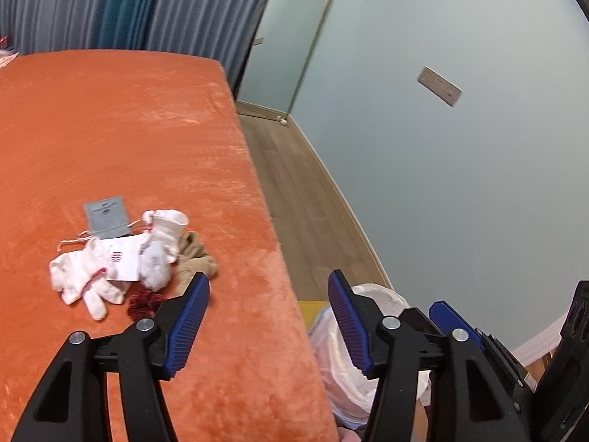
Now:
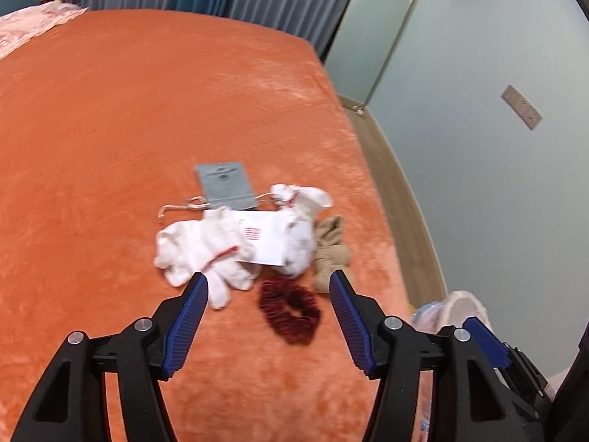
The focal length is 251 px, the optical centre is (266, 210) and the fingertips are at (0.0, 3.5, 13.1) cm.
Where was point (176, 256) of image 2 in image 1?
[65, 280]
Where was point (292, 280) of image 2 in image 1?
[155, 292]
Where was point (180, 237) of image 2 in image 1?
[66, 265]
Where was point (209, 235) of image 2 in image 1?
[86, 261]
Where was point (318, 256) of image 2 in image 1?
[178, 270]
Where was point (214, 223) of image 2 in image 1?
[88, 251]
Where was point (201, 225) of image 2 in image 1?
[82, 254]
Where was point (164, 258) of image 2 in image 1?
[56, 282]
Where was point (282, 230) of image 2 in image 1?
[137, 251]
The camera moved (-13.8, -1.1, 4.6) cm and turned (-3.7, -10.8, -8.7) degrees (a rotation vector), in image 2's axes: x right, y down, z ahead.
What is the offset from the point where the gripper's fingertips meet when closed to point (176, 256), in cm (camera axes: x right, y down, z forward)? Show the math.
In image 1: (65, 280)
Lens distortion: too large to triangulate
Depth by eye ≈ 26.2 cm
Right of the camera ≈ -9.9 cm
Down from the camera ≈ 5.2 cm
Offset = (right, down, depth) - fingertips = (-9.9, 5.2, 26.2) - (0.0, 3.5, 13.1) = (-9.9, 1.7, 13.1) cm
Between the fingers? no
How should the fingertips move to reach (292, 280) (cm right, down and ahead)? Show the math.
In image 1: (155, 292)
Lens distortion: too large to triangulate
Depth by eye ≈ 29.9 cm
Right of the camera ≈ 3.1 cm
Down from the camera ≈ 8.6 cm
Offset = (right, down, depth) - fingertips = (3.1, 8.6, 29.9) - (0.0, 3.5, 13.1) = (3.1, 5.1, 16.8) cm
Between the fingers? no
